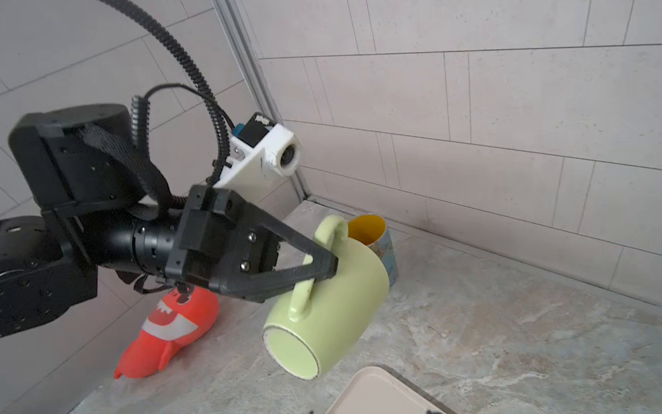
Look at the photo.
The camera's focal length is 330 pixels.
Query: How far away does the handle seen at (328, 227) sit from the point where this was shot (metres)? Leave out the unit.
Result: 0.269
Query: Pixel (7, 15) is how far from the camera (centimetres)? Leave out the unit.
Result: 57.0
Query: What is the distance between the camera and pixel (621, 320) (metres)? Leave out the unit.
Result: 0.423
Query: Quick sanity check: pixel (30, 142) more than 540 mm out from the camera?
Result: nope
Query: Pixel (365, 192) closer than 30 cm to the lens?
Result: nope
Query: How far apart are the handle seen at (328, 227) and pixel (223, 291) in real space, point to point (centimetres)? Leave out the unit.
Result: 8.9
